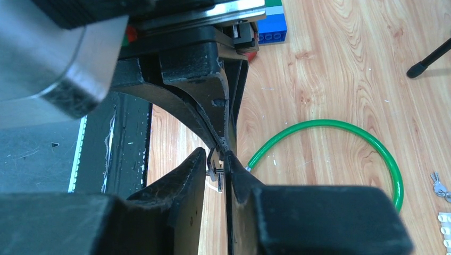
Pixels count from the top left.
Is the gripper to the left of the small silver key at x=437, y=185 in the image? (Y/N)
Y.

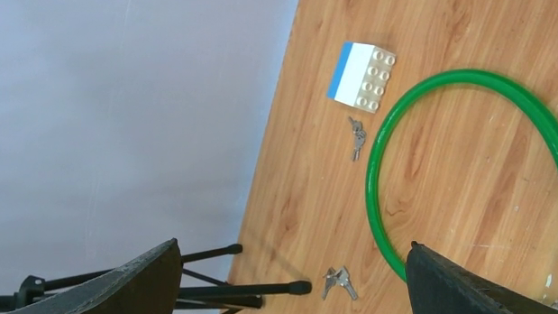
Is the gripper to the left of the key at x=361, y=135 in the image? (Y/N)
Y.

